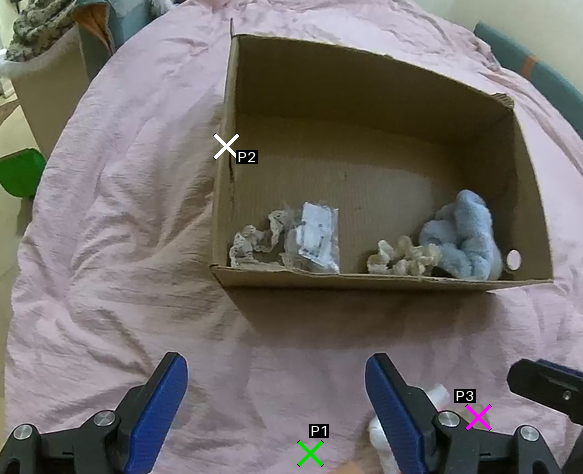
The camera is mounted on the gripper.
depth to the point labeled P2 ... 17.8 centimetres
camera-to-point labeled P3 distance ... 17.7 centimetres
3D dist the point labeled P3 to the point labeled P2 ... 27.0 centimetres
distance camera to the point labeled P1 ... 16.6 centimetres
